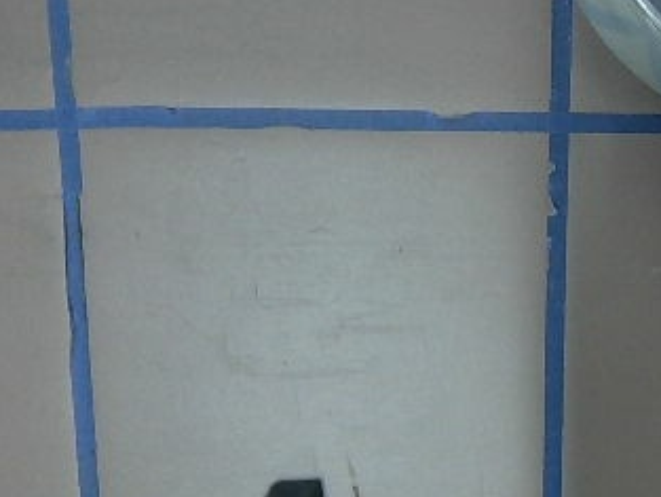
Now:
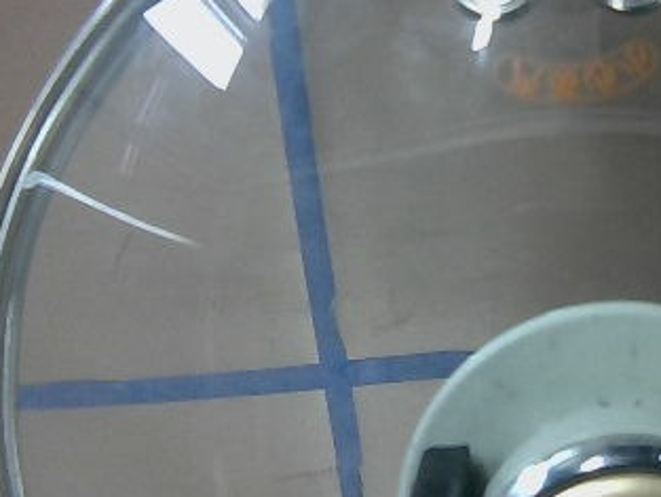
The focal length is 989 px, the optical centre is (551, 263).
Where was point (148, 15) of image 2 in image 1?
out of view
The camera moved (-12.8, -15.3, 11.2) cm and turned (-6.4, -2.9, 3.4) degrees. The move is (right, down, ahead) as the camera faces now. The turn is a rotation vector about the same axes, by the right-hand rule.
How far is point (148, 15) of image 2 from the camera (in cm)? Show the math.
Match in image 1: out of view, so can't triangulate
Estimated depth ~ 18.8 cm
